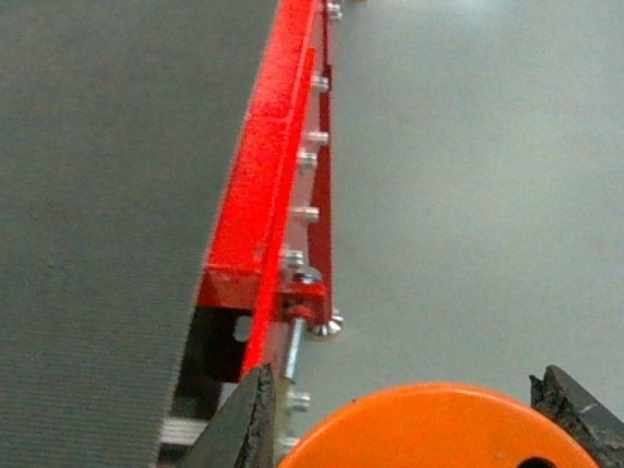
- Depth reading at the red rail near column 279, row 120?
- It's about 16.1 in away.
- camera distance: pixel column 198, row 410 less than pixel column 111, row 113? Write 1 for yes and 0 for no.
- 1
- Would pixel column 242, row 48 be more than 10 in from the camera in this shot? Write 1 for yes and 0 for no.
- 1
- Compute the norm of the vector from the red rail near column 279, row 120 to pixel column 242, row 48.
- Close to 4.0 in.
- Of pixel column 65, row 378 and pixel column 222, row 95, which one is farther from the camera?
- Pixel column 222, row 95, by depth.
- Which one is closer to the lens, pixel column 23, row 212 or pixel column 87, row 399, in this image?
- Pixel column 87, row 399 is nearer the lens.
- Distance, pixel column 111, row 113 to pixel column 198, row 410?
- Close to 9.0 in.
